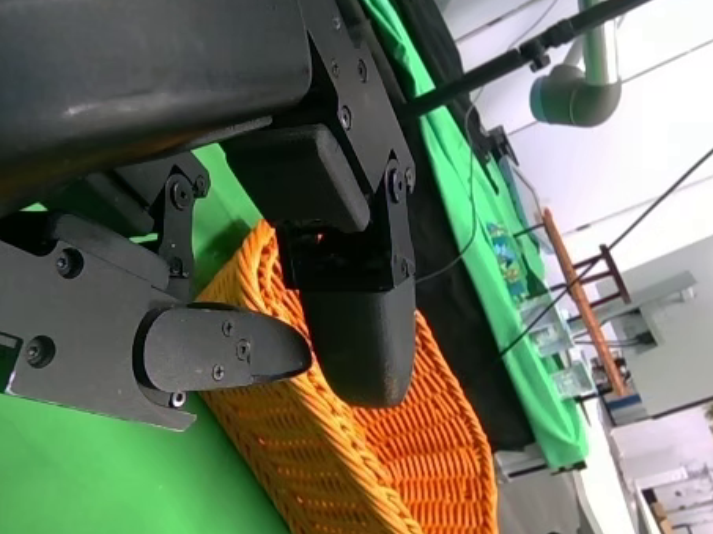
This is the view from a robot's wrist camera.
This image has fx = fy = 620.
3D dist point <236, 268> to point <189, 85> - 24.0 centimeters
point <430, 40> depth beyond point <33, 140> - 103.0 centimeters
camera range gap point <236, 268> over point <189, 85> - 23.6 centimeters
